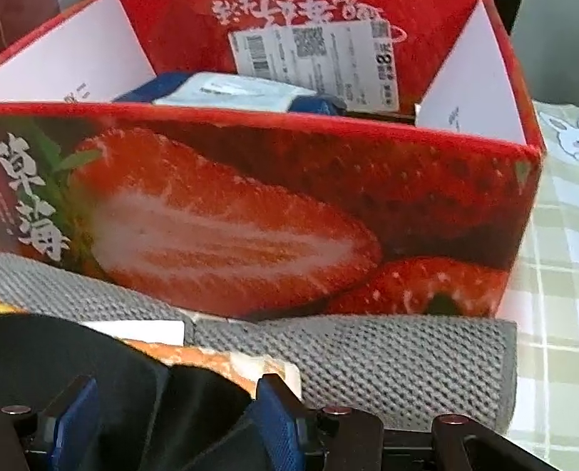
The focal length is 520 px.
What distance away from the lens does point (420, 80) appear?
400 millimetres

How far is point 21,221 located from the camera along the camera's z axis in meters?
0.29

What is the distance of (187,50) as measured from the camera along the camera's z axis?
43.3 cm

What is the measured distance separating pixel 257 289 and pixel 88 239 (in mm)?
97

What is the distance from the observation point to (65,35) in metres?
0.35

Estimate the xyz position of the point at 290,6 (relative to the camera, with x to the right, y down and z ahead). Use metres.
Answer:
(0.007, -0.177, 0.389)

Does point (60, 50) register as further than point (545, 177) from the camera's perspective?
No

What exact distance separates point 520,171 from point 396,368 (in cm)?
9.2

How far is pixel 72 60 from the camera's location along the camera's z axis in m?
0.36

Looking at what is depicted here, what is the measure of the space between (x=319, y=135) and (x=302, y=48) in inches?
9.27

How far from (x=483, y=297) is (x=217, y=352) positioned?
0.400 ft

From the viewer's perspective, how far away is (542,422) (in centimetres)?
23.5

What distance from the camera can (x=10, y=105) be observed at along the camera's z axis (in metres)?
0.23

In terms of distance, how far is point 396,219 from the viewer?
216 millimetres

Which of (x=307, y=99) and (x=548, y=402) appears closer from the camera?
(x=548, y=402)

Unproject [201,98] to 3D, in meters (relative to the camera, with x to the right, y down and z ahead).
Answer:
(-0.060, -0.097, 0.367)

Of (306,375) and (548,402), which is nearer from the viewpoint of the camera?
(306,375)

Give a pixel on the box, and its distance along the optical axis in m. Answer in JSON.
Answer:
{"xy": [238, 219], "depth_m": 0.240}
